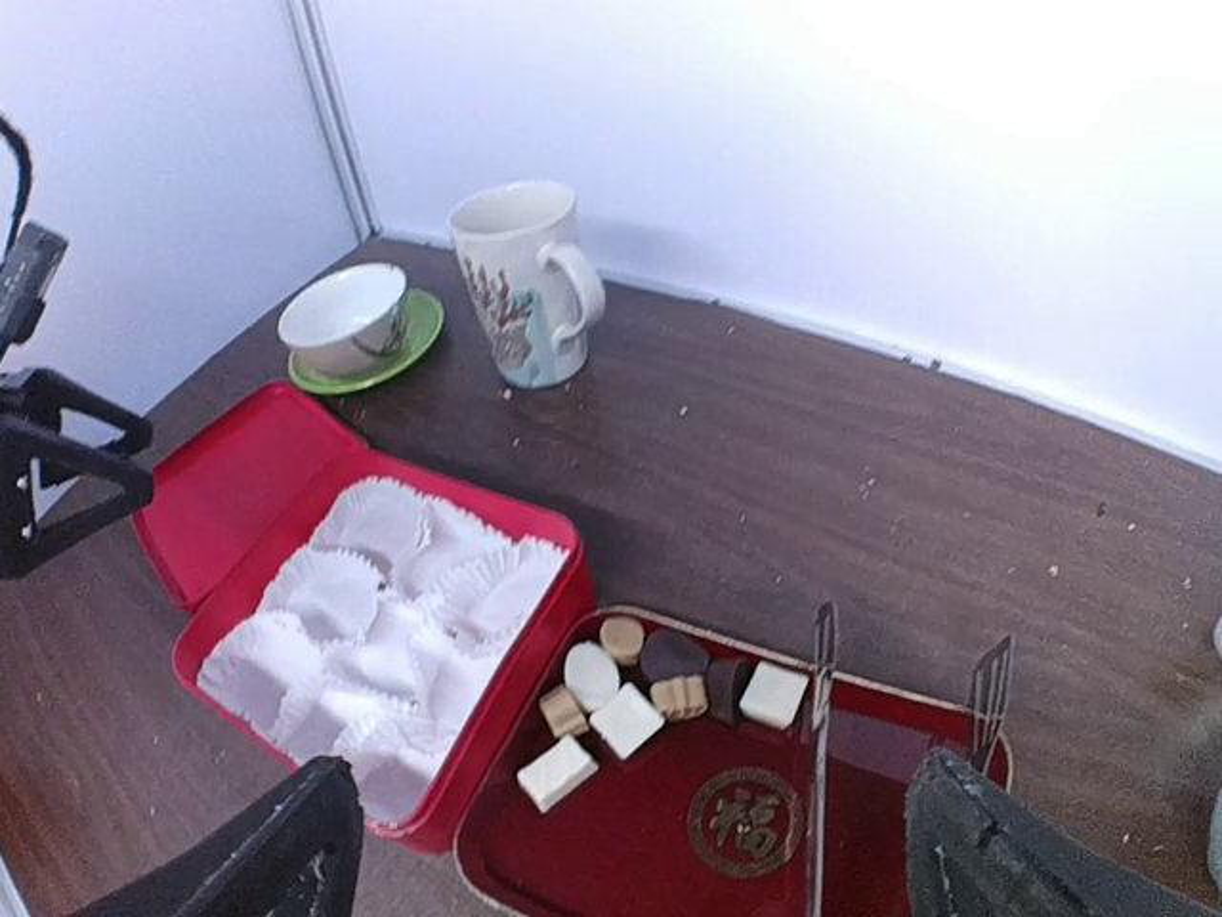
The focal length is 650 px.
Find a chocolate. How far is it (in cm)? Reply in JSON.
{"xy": [673, 654], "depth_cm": 31.7}
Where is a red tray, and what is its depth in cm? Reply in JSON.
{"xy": [617, 851], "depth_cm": 26.5}
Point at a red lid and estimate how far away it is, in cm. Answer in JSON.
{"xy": [222, 488], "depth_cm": 45.7}
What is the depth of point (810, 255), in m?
0.51
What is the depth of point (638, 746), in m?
0.30
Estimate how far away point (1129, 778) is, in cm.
24.5
